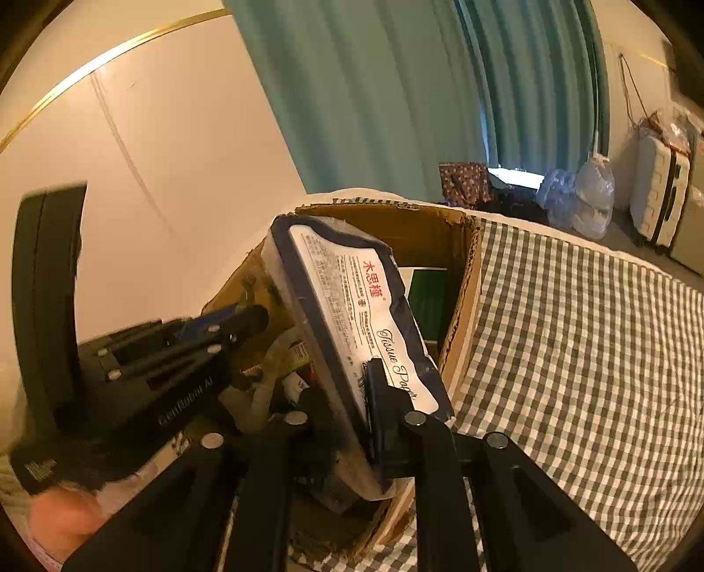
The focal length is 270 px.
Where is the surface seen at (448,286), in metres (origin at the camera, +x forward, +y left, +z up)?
(0.239, -0.089, 0.007)

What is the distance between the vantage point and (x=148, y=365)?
7.8 centimetres

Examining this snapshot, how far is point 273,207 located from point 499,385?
1.880 feet

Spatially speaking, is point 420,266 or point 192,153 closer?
point 420,266

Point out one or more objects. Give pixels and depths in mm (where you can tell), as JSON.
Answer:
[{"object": "suitcase", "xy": [660, 198]}, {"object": "checked cloth", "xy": [572, 352], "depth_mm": 218}, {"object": "tissue paper pack", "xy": [348, 299], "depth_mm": 116}]

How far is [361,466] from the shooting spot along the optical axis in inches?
3.40

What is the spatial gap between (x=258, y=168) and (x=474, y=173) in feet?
4.228

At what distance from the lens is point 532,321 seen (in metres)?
0.259

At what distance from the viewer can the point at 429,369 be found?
130 millimetres

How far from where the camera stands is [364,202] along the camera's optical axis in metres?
0.257

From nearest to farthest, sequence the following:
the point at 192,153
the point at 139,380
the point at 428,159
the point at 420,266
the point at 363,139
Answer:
the point at 139,380, the point at 420,266, the point at 192,153, the point at 363,139, the point at 428,159

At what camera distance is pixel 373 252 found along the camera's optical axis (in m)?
0.144

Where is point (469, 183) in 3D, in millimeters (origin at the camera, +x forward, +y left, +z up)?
(1318, -653, 615)

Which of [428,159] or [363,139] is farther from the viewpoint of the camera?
[428,159]

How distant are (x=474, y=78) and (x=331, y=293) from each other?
190.2cm

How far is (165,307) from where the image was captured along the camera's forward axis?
0.466 m

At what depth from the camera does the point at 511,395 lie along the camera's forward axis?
22.1 centimetres

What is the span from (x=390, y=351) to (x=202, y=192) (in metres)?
0.512
